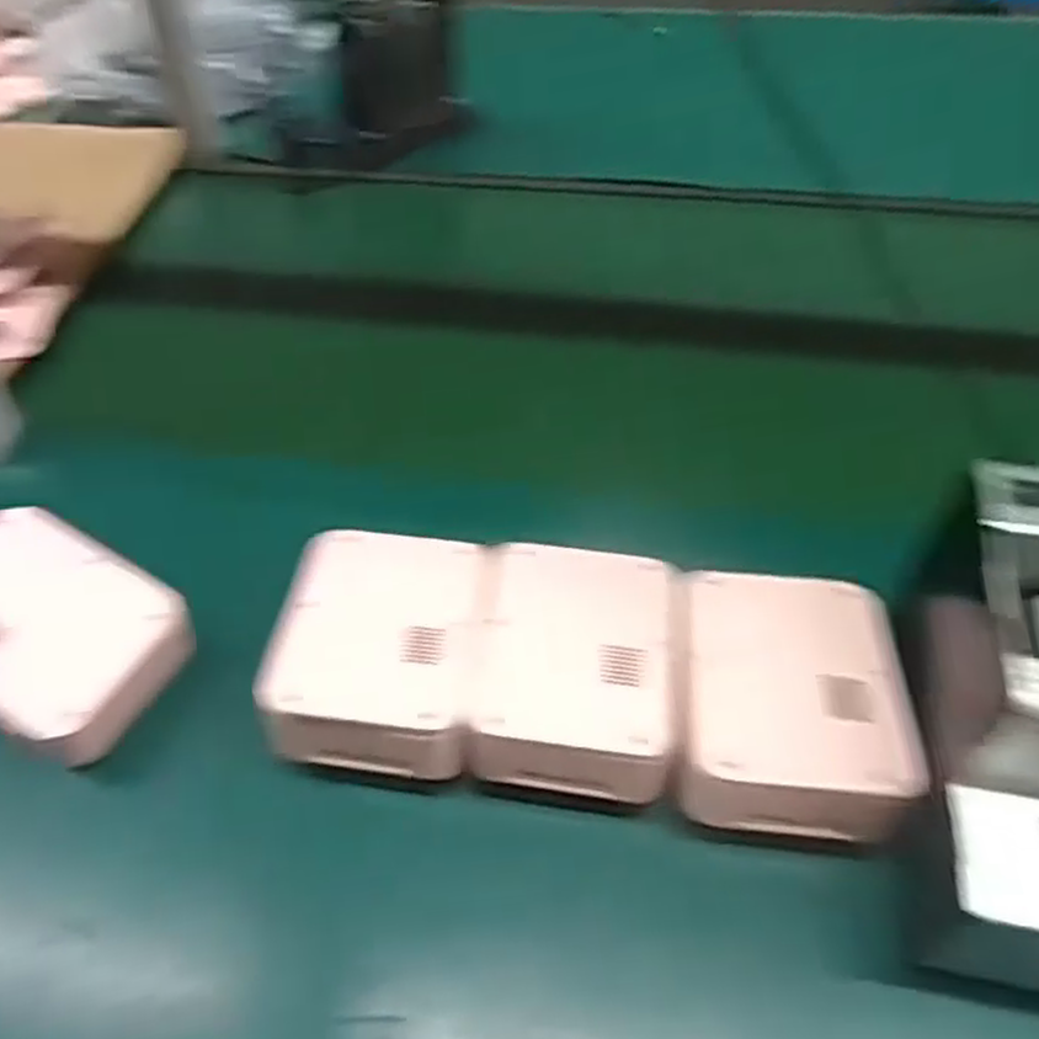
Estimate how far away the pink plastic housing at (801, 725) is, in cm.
46.6
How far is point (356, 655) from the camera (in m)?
0.477
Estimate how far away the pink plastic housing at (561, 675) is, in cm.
48.9
